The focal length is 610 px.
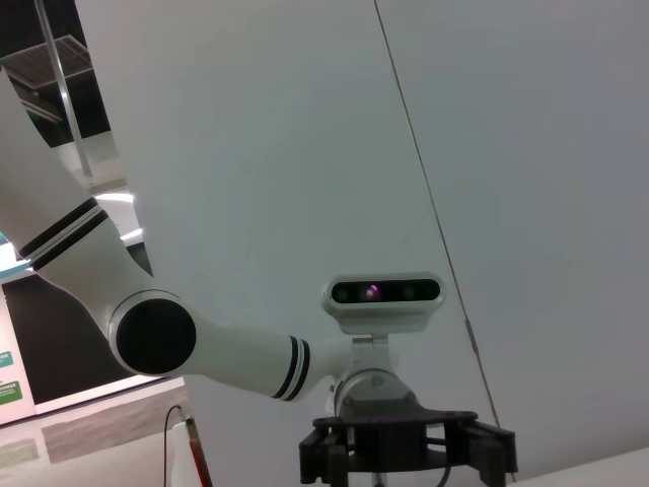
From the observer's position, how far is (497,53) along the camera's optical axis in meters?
0.775

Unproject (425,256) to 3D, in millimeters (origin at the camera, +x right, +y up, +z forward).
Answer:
(122, -15, 797)

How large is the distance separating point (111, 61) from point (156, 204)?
0.209 meters

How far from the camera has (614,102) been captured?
75.9 cm

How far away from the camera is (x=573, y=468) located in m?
0.767

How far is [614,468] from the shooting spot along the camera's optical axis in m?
0.734

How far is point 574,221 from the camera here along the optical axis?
2.535 feet

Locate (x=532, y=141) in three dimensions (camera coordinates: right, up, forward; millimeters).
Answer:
(253, 130, 775)

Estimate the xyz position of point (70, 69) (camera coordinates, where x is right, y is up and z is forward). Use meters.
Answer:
(-2.145, 1.443, 5.099)

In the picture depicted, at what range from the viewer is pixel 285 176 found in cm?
82.1

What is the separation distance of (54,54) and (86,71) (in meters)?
0.359

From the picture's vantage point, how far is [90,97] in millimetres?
5497

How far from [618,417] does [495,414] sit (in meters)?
0.149

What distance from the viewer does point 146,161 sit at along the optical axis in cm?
85.3

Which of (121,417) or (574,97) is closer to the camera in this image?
(574,97)

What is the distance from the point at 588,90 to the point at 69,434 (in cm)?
363.3

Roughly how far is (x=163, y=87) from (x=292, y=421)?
0.481 m

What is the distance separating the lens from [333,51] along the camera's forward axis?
80.6 centimetres

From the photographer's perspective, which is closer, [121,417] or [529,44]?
[529,44]

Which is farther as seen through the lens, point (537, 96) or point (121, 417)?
point (121, 417)

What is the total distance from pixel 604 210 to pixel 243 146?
1.541ft
